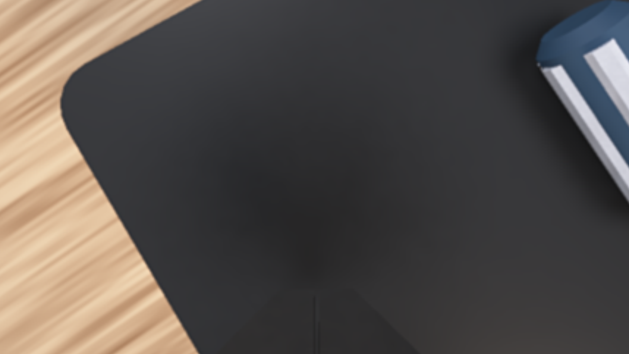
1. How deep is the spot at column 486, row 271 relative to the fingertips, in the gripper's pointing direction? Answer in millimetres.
20mm
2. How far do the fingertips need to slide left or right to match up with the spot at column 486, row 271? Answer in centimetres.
right by 4.2cm
